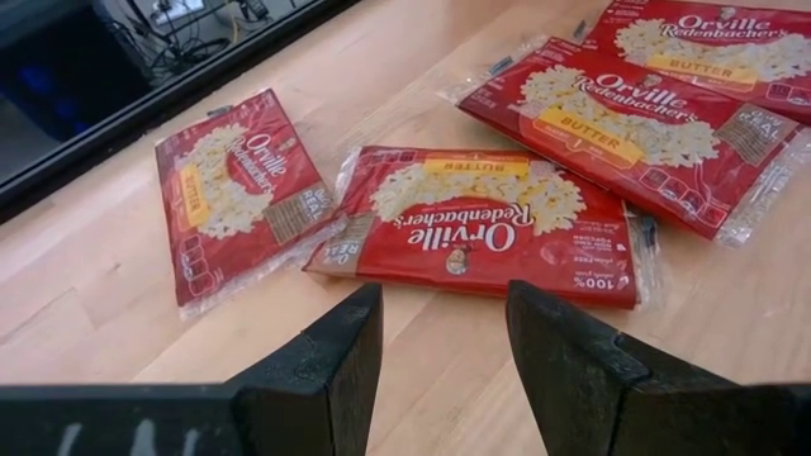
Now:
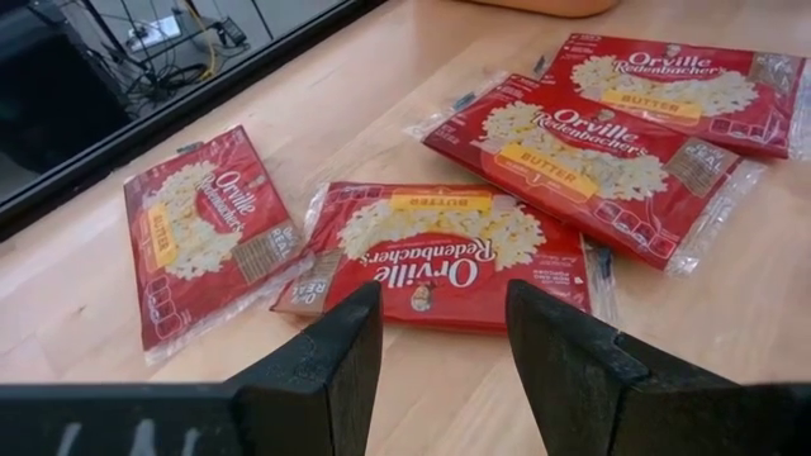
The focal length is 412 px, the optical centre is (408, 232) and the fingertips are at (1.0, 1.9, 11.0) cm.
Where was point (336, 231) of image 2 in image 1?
[369, 194]
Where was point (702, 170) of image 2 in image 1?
[757, 137]
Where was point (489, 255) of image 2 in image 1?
[527, 220]
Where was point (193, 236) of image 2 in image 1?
[224, 197]
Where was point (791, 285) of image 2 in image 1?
out of view
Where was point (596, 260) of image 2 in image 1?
[639, 228]
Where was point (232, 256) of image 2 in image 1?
[263, 217]
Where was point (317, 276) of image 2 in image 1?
[350, 238]
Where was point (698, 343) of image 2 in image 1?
[746, 317]
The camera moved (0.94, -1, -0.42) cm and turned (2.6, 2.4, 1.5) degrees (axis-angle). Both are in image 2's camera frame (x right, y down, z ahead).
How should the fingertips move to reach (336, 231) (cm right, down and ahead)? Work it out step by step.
In image 1: (369, 194)
Lens distortion: small
Corrected for the turn = (369, 194) rotated by (-2.6, -2.4, -1.5) degrees = (351, 214)
Shift in y = 214 - 231 = -17 px
Pixels from centre = 214 - 232 = -18 px
Depth = (focal length * move down - pixels from centre * move ahead) / shift = (412 * (-1) - (-18) * (-0.42)) / (-17) = (-412 - 7.56) / (-17) = -419.56 / (-17) = 24.7 cm
Right of the camera = (x - centre x) * depth / focal length = (336 - 408) * 24.7 / 412 = -4.3 cm
Down from the camera = (y - centre y) * depth / focal length = (231 - 232) * 24.7 / 412 = -0.1 cm
From the fingertips = (right, down, depth) - fingertips = (-4.3, -0.1, 24.7) - (1.0, 1.9, 11.0) = (-5.3, -2.0, 13.7) cm
Between the fingers? no
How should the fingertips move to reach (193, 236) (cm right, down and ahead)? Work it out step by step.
In image 1: (224, 197)
Lens distortion: small
Corrected for the turn = (224, 197) rotated by (-2.6, -2.4, -1.5) degrees = (203, 220)
Shift in y = 220 - 236 = -16 px
Pixels from centre = 220 - 232 = -12 px
Depth = (focal length * move down - pixels from centre * move ahead) / shift = (412 * (-1) - (-12) * (-0.42)) / (-16) = (-412 - 5.04) / (-16) = -417.04 / (-16) = 26.1 cm
Right of the camera ~ -13.8 cm
Down from the camera ~ 0.3 cm
From the fingertips = (right, down, depth) - fingertips = (-13.8, 0.3, 26.1) - (1.0, 1.9, 11.0) = (-14.8, -1.6, 15.1) cm
Between the fingers? no
